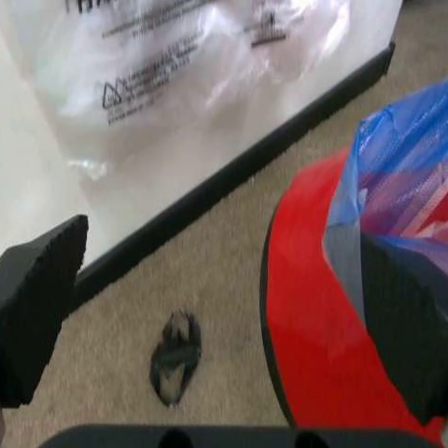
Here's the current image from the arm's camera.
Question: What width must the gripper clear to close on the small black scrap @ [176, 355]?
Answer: 0.061 meters

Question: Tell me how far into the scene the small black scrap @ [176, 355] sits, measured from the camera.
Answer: 0.426 meters

